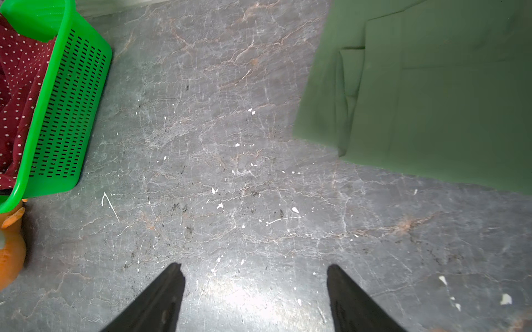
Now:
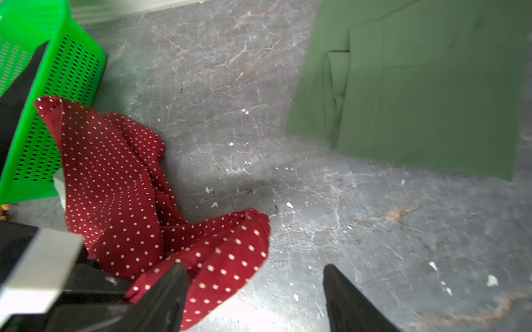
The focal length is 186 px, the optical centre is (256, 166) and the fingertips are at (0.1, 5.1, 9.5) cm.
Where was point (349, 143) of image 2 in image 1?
[360, 150]
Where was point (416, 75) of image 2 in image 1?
[436, 77]
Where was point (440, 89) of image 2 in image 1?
[463, 94]
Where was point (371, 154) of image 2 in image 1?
[383, 162]
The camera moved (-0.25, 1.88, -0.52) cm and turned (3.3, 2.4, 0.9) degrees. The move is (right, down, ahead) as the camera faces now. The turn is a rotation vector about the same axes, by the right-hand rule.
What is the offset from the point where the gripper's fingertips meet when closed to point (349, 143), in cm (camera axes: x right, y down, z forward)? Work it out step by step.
Match in image 1: (360, 150)
Lens distortion: small
With the camera's turn undone = (360, 150) rotated by (-3.3, -2.4, -0.9) degrees = (349, 159)
Disparity in y = 159 - 143 = 16 px
Pixels from centre = 159 - 166 = -7 px
Depth = (focal length * move down - pixels from centre * move ahead) / disparity = (186 * 1.88 - (-7) * (-0.52)) / 16 = (349.68 - 3.64) / 16 = 346.04 / 16 = 21.6 cm
Right of the camera: about 10.8 cm
Down from the camera: about -2.5 cm
Offset = (right, down, depth) - fingertips = (10.8, -2.5, 21.6) - (0.1, 5.1, 9.5) = (10.7, -7.6, 12.1) cm
Is that point where the fingertips would close? no
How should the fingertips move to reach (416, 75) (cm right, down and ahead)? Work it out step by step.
Match in image 1: (436, 77)
Lens distortion: small
With the camera's turn undone = (436, 77) rotated by (-3.3, -2.4, -0.9) degrees = (416, 90)
Disparity in y = 90 - 75 = 15 px
Pixels from centre = 90 - 166 = -76 px
Depth = (focal length * move down - pixels from centre * move ahead) / disparity = (186 * 1.88 - (-76) * (-0.52)) / 15 = (349.68 - 39.52) / 15 = 310.16 / 15 = 20.7 cm
Right of the camera: about 17.8 cm
Down from the camera: about -9.4 cm
Offset = (right, down, depth) - fingertips = (17.8, -9.4, 20.7) - (0.1, 5.1, 9.5) = (17.7, -14.5, 11.2) cm
Is that point where the fingertips would close? no
